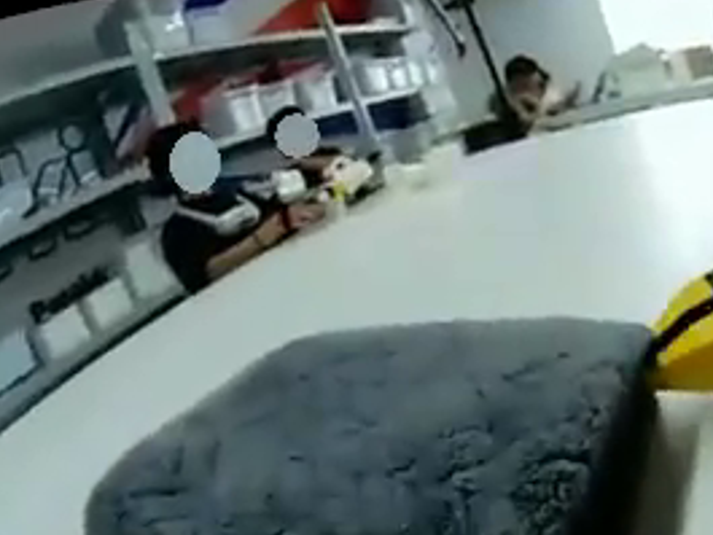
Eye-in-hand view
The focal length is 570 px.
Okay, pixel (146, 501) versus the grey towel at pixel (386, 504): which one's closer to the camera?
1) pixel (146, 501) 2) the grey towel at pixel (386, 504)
2)
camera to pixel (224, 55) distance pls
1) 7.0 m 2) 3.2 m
2)
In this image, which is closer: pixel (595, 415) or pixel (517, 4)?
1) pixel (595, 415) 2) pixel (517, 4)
1)
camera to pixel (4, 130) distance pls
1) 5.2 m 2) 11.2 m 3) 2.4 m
3)
